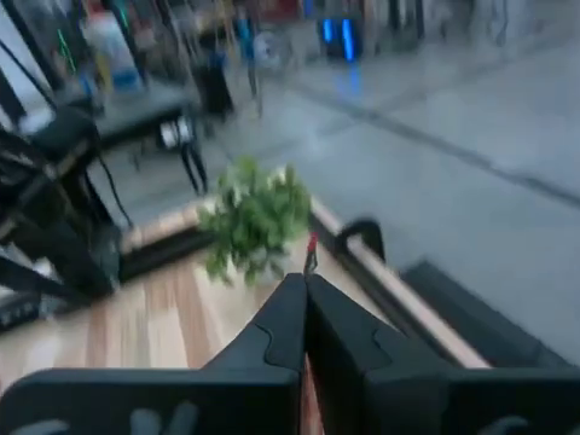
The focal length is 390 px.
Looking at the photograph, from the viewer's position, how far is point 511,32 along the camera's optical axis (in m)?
3.822

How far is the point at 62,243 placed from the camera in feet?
1.796

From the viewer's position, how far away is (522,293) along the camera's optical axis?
56.97 inches

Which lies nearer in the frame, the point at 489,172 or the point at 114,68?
the point at 114,68

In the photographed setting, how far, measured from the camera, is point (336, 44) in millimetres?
4421

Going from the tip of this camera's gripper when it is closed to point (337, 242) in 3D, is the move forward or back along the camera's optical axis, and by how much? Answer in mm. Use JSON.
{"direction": "forward", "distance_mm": 422}

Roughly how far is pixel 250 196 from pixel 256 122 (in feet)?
10.891

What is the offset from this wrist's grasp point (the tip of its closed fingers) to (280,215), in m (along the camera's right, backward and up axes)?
(-0.015, -0.347, 0.021)

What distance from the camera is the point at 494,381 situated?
37 mm

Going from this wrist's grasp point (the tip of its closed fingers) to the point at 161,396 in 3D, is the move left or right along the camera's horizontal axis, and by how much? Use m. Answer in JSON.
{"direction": "left", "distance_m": 0.016}

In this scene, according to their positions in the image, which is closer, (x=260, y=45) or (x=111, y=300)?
(x=111, y=300)

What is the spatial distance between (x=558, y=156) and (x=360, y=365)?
2.479 metres

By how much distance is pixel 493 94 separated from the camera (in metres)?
2.928

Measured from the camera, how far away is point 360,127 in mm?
3005

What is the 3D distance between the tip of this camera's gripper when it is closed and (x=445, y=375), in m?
0.071

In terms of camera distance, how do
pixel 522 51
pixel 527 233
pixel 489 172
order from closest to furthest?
pixel 527 233 < pixel 489 172 < pixel 522 51

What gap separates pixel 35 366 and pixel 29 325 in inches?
4.03

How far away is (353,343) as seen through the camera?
0.068 m

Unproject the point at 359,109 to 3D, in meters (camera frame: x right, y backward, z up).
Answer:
(0.573, -3.326, 0.902)

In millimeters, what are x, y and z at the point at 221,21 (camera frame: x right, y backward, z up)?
(-743, -4202, 2119)

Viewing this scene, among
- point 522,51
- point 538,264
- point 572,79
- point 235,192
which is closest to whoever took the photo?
point 235,192

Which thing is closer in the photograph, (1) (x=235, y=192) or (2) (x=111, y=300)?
(1) (x=235, y=192)

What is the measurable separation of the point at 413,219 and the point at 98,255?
5.185 feet

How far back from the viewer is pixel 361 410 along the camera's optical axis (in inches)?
2.43

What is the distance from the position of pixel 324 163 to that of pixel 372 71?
1998 millimetres

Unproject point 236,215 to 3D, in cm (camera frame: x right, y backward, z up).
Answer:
(-6.3, -45.3, 0.2)

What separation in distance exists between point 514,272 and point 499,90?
1958 millimetres
